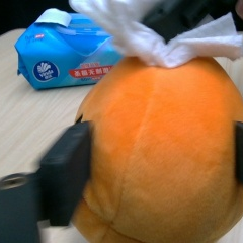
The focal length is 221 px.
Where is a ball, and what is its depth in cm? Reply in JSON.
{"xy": [166, 126], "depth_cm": 8.0}
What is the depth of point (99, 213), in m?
0.08
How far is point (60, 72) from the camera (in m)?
0.29
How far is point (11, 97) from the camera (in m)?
0.32
